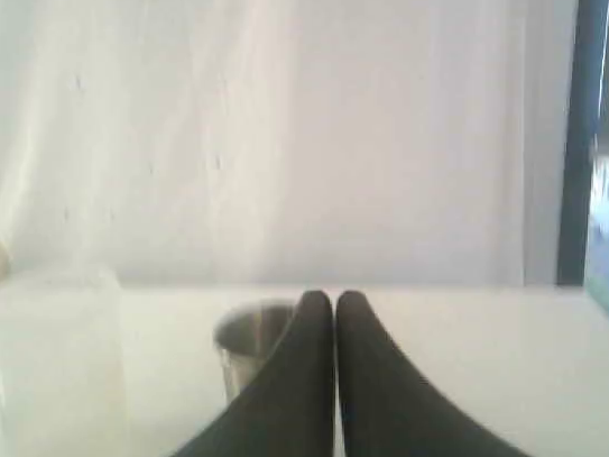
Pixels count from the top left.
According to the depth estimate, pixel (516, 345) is 64 centimetres from the camera.
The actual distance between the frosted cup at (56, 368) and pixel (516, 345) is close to 48 centimetres.
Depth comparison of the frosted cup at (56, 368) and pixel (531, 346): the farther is pixel (531, 346).
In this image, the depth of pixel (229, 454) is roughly 6 centimetres.
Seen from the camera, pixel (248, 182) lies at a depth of 81 centimetres.
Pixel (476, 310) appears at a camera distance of 74 centimetres.
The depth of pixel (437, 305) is 75 centimetres.
